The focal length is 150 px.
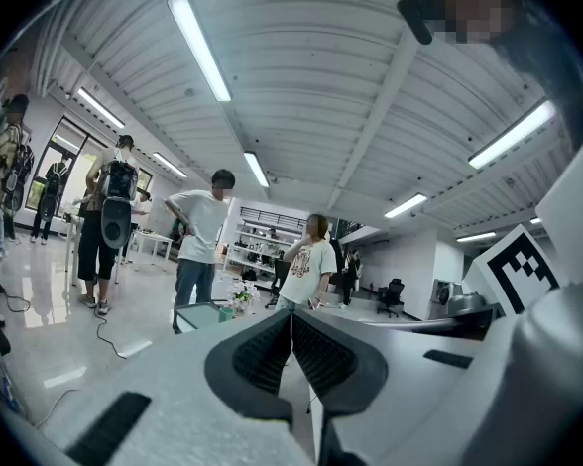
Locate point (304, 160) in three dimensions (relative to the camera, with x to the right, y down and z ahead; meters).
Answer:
(0.256, -1.395, 2.702)

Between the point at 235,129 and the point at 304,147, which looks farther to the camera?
the point at 304,147

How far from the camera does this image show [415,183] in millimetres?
2318

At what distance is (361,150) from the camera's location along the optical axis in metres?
1.90

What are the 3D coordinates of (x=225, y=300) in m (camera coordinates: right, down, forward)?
(-0.441, 0.454, 0.900)

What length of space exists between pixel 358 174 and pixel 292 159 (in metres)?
1.29

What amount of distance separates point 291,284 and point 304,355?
1.36 m

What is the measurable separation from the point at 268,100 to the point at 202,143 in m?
1.87

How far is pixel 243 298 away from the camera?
74.0 centimetres

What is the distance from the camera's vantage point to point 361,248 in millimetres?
6680

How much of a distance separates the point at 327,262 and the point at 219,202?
109.0 centimetres

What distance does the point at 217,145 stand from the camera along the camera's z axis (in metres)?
2.64

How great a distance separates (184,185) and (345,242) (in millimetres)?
6233

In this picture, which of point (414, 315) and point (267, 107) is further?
point (414, 315)

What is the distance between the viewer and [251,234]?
421.4 centimetres

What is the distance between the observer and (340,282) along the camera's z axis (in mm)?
4337

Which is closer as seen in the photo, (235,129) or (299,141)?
(235,129)

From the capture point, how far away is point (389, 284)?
13.541 feet

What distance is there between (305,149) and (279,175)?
3.416ft

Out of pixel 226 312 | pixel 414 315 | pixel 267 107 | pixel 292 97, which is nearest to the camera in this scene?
pixel 226 312

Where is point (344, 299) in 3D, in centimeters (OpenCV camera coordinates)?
(154.4, 194.2, 399.8)

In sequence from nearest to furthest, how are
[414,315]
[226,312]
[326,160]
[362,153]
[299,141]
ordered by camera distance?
[226,312] < [362,153] < [299,141] < [326,160] < [414,315]

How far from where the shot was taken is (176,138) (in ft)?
7.99
